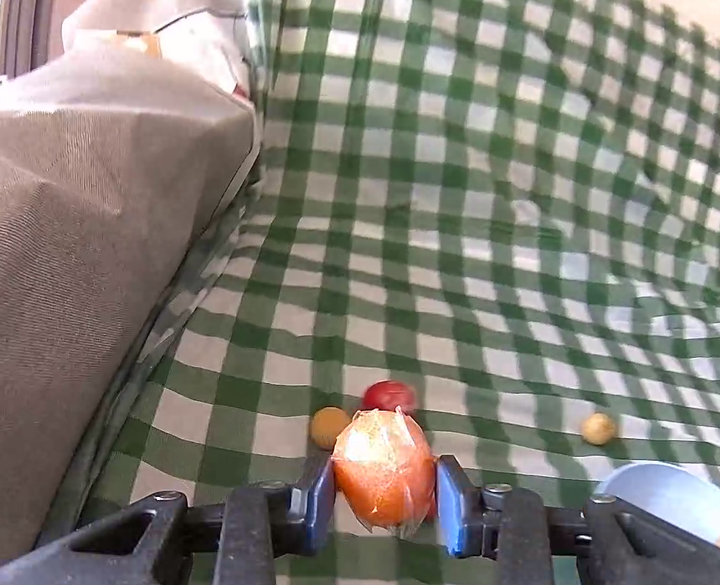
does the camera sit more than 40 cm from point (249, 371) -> No
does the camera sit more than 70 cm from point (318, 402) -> No
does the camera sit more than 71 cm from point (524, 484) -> No
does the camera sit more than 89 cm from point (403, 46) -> No
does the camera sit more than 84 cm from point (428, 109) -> No
